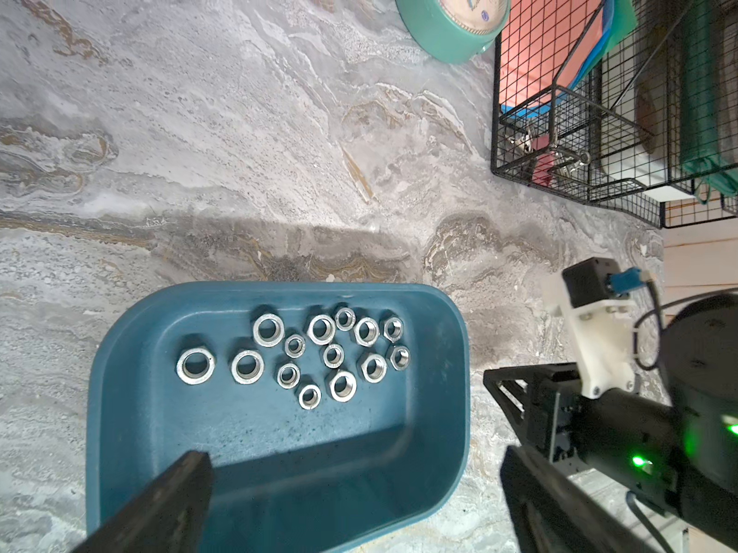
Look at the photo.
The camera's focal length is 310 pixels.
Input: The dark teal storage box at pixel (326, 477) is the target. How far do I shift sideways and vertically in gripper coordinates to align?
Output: Left 2.5 centimeters, then down 16.1 centimeters.
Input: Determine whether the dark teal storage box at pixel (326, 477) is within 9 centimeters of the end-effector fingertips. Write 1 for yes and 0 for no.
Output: 0
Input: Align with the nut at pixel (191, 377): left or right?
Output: Left.
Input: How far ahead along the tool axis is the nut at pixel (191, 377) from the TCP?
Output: 10.2 centimeters.
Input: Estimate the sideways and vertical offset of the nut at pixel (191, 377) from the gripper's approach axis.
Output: Left 11.4 centimeters, then down 6.3 centimeters.
